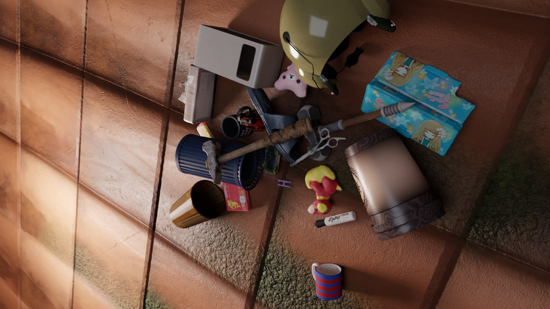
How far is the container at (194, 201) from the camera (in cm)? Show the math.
Edge pixels: (177, 226), (219, 187)
Real span ~ 19.5 cm
Span in pixels = sqrt((219 - 177)**2 + (226 - 187)**2) = 57 px
Focal length ~ 390 px
Depth = focal length * real span / span in pixels = 390 * 19.5 / 57 = 133.4 cm
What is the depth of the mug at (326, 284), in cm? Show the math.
Edge pixels: (326, 263), (326, 300)
Real span ~ 10.7 cm
Span in pixels = 300 - 263 = 37 px
Depth = focal length * real span / span in pixels = 390 * 10.7 / 37 = 112.8 cm
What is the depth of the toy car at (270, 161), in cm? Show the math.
Edge pixels: (274, 145), (270, 174)
Real span ~ 8.7 cm
Span in pixels = sqrt((274 - 270)**2 + (174 - 145)**2) = 29 px
Depth = focal length * real span / span in pixels = 390 * 8.7 / 29 = 117.0 cm
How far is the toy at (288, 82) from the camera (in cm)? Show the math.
Edge pixels: (287, 67), (306, 96)
Real span ~ 9.4 cm
Span in pixels = sqrt((306 - 287)**2 + (96 - 67)**2) = 35 px
Depth = focal length * real span / span in pixels = 390 * 9.4 / 35 = 104.7 cm
